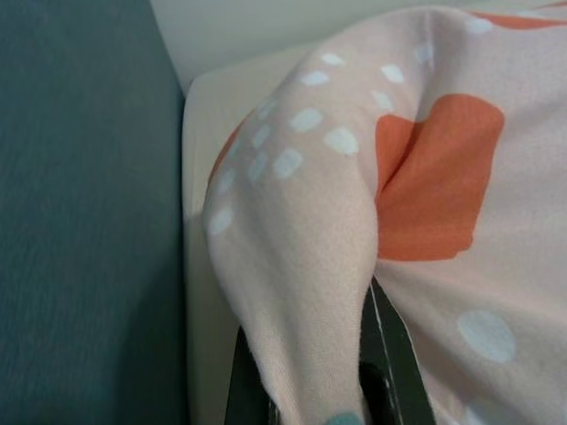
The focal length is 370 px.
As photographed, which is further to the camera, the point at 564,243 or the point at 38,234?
the point at 38,234

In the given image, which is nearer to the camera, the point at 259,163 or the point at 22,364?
the point at 259,163

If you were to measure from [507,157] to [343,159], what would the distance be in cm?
5.9

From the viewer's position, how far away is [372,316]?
2.85 inches

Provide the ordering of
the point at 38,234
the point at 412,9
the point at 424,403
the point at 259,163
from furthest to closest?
the point at 38,234 → the point at 412,9 → the point at 259,163 → the point at 424,403

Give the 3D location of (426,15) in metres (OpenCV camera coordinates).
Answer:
(0.048, -0.067, 0.125)

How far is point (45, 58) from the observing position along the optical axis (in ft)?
0.755

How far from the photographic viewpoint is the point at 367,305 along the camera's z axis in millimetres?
73

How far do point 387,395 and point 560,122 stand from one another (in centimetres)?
9.5

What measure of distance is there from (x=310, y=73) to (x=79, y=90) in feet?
0.717

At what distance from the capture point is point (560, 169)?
102mm

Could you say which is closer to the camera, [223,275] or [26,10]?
[223,275]

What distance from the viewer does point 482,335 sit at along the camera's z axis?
81 mm

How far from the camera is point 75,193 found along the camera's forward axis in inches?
9.07

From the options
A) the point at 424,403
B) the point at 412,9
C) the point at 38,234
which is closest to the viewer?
the point at 424,403

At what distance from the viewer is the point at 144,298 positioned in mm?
299

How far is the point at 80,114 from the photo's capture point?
25.5 centimetres

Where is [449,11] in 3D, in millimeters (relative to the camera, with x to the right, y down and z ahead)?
(55, -67, 122)

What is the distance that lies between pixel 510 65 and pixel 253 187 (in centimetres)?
9.2

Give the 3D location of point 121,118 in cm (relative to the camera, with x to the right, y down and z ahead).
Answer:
(-14.2, -8.2, 32.6)

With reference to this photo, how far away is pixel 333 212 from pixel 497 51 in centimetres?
8.8

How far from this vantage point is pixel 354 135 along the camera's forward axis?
90 millimetres

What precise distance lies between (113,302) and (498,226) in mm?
234
